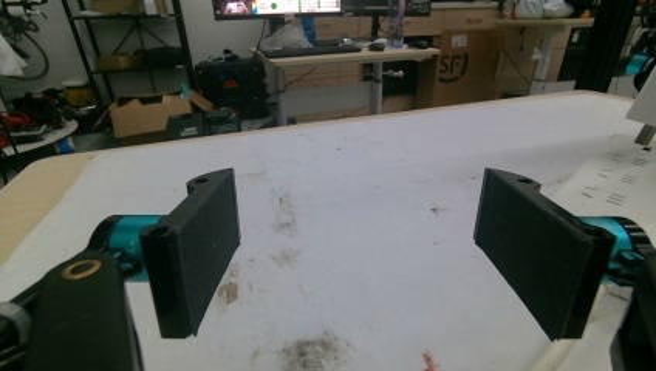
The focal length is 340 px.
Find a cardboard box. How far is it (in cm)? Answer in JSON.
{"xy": [458, 74], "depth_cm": 244.9}
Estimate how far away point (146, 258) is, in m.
0.065
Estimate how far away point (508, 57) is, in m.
2.478
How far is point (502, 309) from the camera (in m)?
0.181
